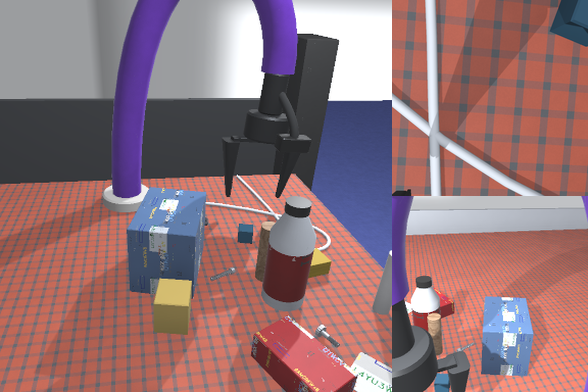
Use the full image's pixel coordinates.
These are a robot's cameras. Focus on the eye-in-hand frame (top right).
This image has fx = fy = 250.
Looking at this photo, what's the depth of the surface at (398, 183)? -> Looks like 13.0 cm.
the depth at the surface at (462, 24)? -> Maybe 13.4 cm.
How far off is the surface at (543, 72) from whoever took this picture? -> Looks like 14.6 cm.
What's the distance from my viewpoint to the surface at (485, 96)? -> The surface at (485, 96) sits about 13.9 cm away.
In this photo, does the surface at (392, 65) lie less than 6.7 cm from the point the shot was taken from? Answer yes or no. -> no
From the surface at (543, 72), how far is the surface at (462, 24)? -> That's roughly 5.4 cm.
